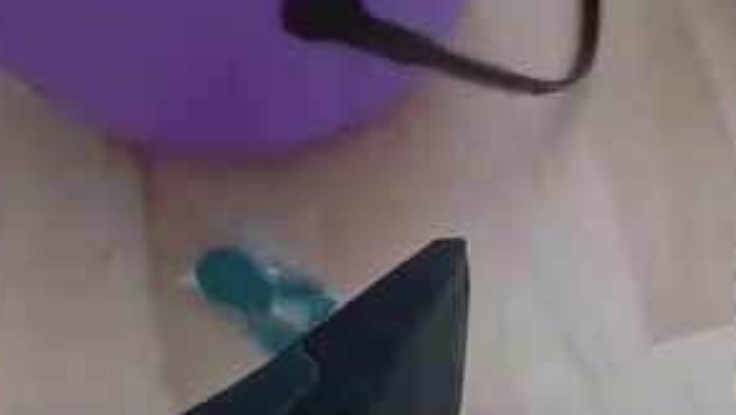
Question: 20 centimetres — is the spot at (580, 59) closer than that to the camera? Reply YES or NO.
Answer: NO

Question: From the loose blue-green sweet at (249, 289), how far is the spot at (580, 59)? Roughly is fine.
Answer: roughly 13 centimetres

Question: Tell me how far into the scene the spot at (588, 24) sits, measured from the camera. Roughly is fine.
Answer: roughly 28 centimetres

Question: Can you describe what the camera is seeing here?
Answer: The view is a slightly blurry look down at a pale, wood-look surface. A rounded purple object with a dark, curved strip in front of it is at the top, and a small teal item in what looks like clear wrapping lies below it. A dark, angular gripper finger reaches in from the bottom edge.

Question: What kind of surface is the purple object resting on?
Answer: A pale, wood-look surface

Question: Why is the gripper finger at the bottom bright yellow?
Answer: It isn't yellow; the gripper finger is dark, close to black.

Question: What depth does the camera see the loose blue-green sweet at (249, 289) at? Roughly is fine.
Answer: roughly 26 centimetres

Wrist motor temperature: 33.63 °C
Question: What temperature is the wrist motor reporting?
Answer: 33.63 °C

